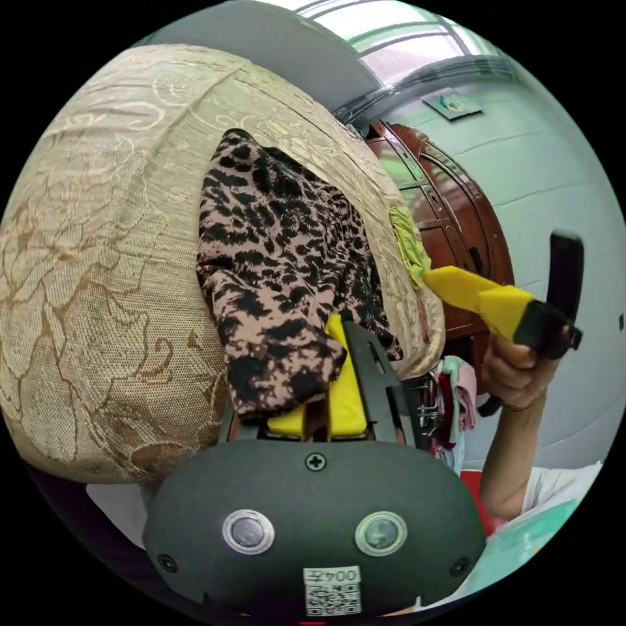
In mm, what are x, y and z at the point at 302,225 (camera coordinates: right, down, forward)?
(-21, -136, 250)

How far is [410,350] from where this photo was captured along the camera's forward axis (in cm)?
51.6

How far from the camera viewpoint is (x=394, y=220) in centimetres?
86.0

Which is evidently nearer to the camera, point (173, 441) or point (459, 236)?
point (173, 441)

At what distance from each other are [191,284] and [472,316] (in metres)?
1.24

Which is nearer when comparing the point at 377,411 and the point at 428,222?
the point at 377,411

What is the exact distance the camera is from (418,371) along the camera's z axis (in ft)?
2.42

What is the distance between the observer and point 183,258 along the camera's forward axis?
0.454 ft

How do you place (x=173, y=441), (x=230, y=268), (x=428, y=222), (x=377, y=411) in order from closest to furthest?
(x=377, y=411) < (x=173, y=441) < (x=230, y=268) < (x=428, y=222)

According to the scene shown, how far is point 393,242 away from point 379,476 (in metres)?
0.89

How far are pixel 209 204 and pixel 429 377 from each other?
1.06m

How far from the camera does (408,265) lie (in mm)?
793

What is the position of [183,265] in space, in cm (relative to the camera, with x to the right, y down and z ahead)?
(-12.1, -4.8, 13.7)

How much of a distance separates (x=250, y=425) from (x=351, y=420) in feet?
0.13

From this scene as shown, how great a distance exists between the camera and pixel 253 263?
0.18 m

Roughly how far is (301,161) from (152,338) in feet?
1.60

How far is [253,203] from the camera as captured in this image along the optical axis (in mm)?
203

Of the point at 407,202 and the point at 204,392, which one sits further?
the point at 407,202

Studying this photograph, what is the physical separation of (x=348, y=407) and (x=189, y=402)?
0.405 feet

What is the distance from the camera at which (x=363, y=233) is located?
37.1cm

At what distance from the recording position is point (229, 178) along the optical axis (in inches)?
7.25

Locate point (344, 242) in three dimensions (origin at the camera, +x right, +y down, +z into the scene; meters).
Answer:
(0.051, -0.142, 0.325)

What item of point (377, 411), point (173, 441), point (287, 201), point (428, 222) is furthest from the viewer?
point (428, 222)
